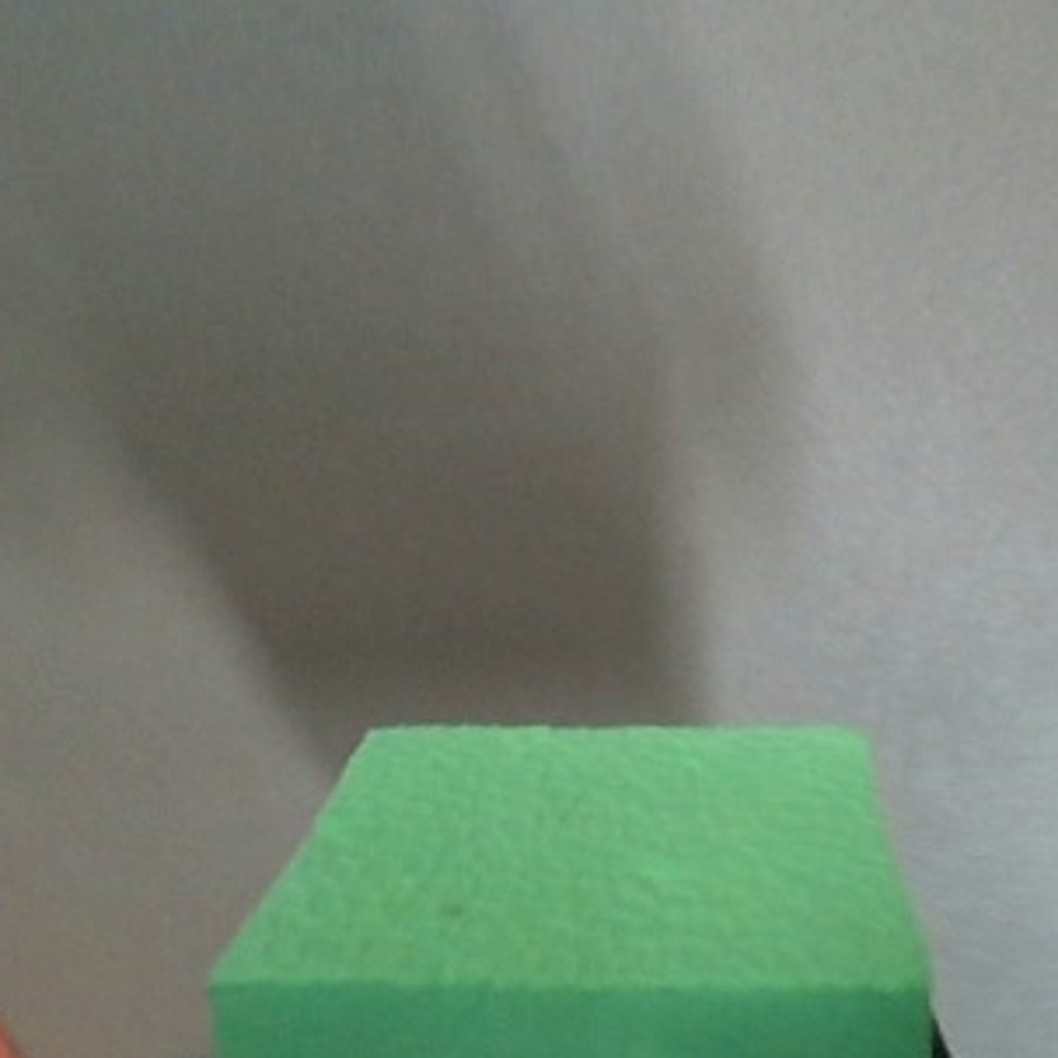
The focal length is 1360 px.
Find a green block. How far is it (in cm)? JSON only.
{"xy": [577, 996], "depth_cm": 10.8}
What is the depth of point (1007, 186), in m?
0.210
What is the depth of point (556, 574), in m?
0.224
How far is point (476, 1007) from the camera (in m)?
0.108
